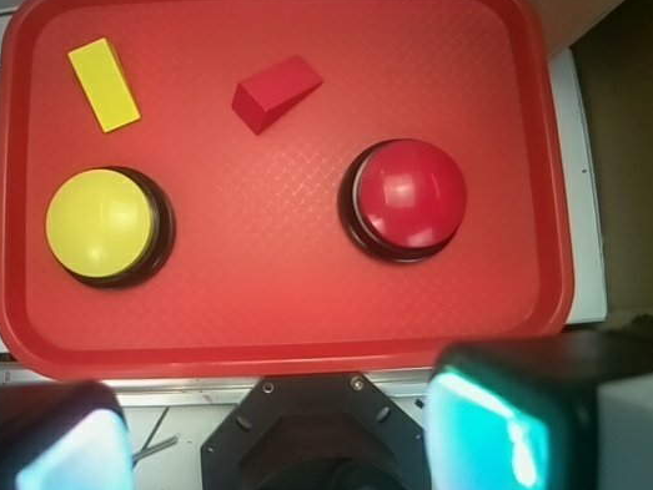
> Has the spot at (561,252) got more than 20 cm of space between it and the camera? Write 1 for yes and 0 for no.
1
> Under 20 cm from the camera, the spot at (114,94)? Write 1 for yes and 0 for no.
0
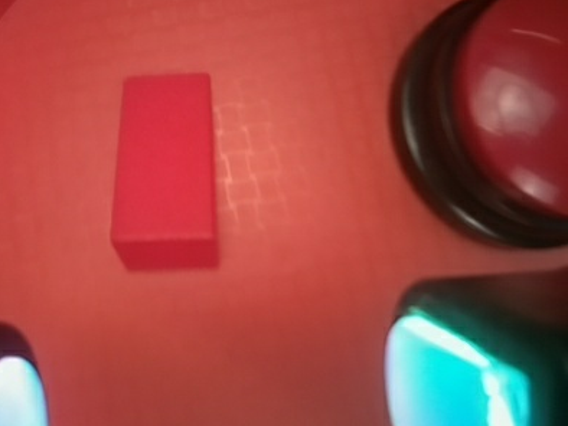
> Has the spot at (268,143) got more than 10 cm of space between it and the camera? Write 1 for yes and 0 for no.
1
> Under 20 cm from the camera, the spot at (306,413)? Write 1 for yes and 0 for no.
1
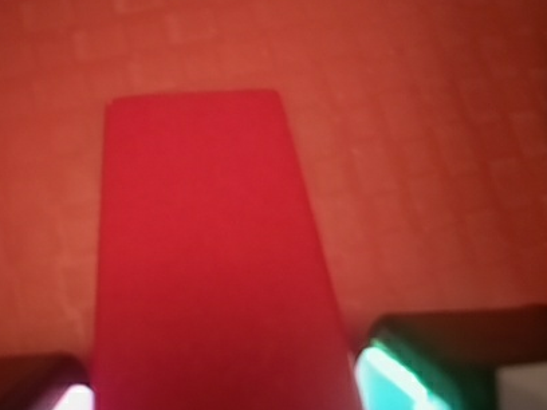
> Has the spot at (208,15) got more than 17 cm of space between it and the camera? Write 1 for yes and 0 for no.
0
> Under 20 cm from the camera, the spot at (193,55)? Write 1 for yes and 0 for no.
1
